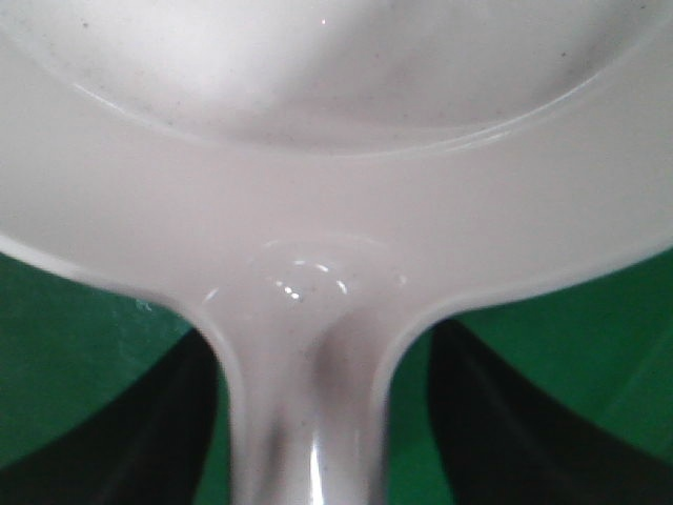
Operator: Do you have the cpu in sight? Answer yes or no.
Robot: no
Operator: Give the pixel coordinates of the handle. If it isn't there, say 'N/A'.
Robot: column 305, row 420
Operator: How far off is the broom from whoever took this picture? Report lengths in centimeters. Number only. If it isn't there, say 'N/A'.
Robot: N/A
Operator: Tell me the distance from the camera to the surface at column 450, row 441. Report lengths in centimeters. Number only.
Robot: 11.5
